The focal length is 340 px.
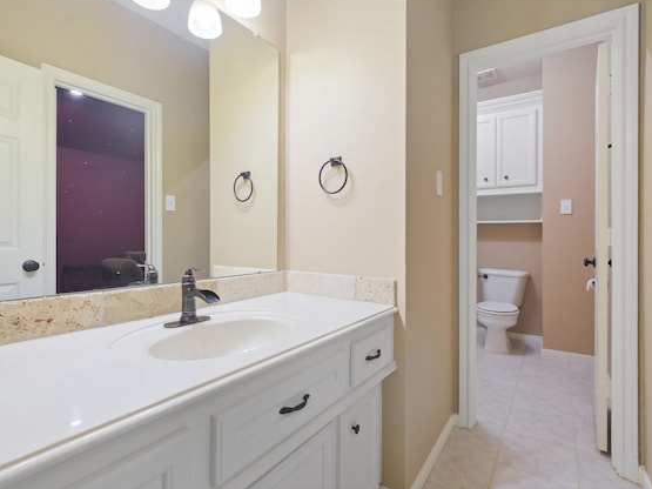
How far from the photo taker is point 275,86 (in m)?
1.55

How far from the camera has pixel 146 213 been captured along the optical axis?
3.62 feet

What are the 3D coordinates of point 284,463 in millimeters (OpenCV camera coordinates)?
(-99, 520, 815)

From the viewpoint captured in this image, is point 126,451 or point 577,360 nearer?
point 126,451

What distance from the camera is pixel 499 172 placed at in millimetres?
3245

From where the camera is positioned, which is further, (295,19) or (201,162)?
(295,19)

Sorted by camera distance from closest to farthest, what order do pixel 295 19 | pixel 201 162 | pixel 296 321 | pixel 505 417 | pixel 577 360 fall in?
pixel 296 321, pixel 201 162, pixel 295 19, pixel 505 417, pixel 577 360

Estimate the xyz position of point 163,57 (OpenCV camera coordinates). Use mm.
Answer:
(-558, -644, 1164)

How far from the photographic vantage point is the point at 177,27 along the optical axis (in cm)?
119

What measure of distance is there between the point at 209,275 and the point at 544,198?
2813 mm

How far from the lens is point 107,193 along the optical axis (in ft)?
3.29

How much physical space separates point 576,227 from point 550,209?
0.74 ft

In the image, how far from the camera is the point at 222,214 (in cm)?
139

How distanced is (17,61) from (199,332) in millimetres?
824

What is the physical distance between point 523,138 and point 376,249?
2.58m

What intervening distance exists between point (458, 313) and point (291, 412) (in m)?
1.30

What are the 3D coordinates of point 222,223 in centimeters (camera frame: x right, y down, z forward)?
(-42, -8, 139)

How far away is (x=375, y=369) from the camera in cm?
115

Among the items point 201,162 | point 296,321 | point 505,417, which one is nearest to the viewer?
point 296,321

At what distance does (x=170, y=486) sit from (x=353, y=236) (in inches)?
39.7

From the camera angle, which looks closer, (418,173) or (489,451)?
(418,173)

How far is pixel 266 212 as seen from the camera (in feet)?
5.04

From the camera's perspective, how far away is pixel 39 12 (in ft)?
2.81
